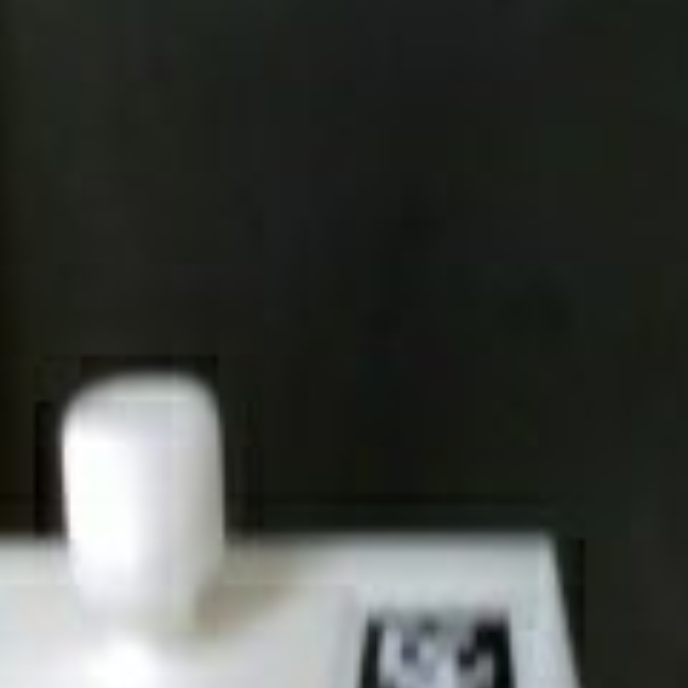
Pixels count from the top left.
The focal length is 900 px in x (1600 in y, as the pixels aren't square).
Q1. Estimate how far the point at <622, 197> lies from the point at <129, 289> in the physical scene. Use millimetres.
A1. 101 mm

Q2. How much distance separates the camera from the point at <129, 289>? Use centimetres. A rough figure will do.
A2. 19 cm

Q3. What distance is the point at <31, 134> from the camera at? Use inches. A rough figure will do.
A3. 8 in

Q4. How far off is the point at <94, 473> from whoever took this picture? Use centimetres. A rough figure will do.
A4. 11 cm

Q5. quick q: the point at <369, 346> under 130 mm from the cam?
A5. Nope

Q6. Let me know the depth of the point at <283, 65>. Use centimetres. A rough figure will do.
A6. 18 cm

